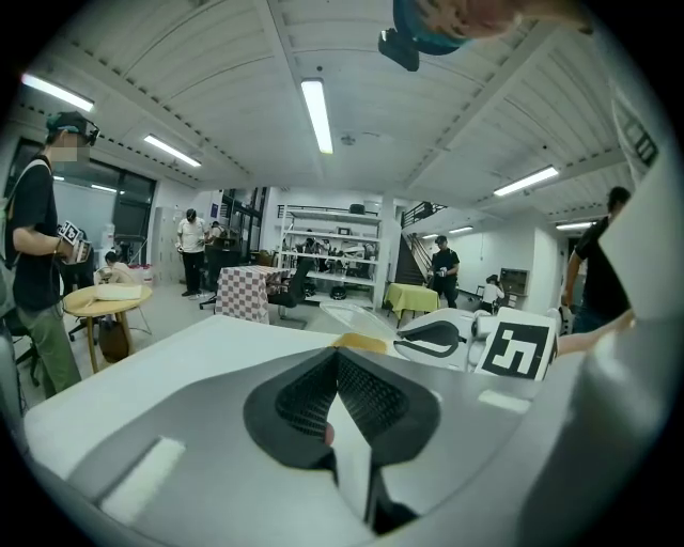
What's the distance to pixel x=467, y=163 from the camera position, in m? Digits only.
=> 2.097
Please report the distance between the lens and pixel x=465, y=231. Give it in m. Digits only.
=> 5.091
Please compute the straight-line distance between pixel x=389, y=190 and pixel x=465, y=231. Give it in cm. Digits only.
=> 392.1
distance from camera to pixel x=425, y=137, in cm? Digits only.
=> 178.8
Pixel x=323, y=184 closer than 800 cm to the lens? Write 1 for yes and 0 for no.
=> 1
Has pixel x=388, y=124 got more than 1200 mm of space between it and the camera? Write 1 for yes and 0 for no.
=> 1
